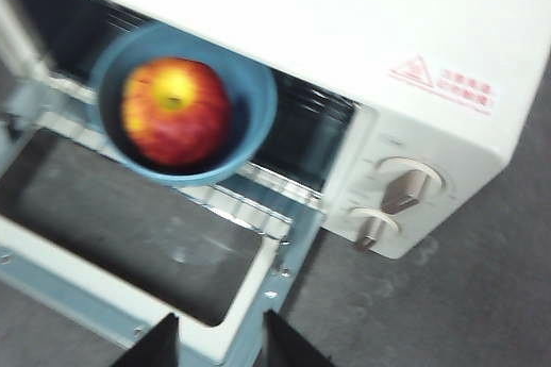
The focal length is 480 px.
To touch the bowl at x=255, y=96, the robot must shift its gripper 0.9 inches to the right, 1.1 inches up and 8.7 inches forward.
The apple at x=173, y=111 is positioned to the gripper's left.
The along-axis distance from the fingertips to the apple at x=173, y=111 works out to 8.0 inches.
